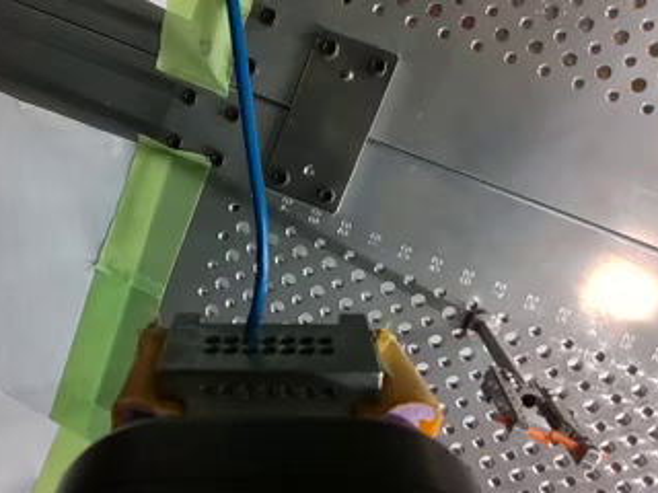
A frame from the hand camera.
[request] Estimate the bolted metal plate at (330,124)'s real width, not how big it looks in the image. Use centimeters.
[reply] That'd be about 5 centimeters.
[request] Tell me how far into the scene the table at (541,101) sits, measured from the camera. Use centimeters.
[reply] 36 centimeters.
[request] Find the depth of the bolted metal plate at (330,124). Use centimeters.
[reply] Somewhere near 38 centimeters.
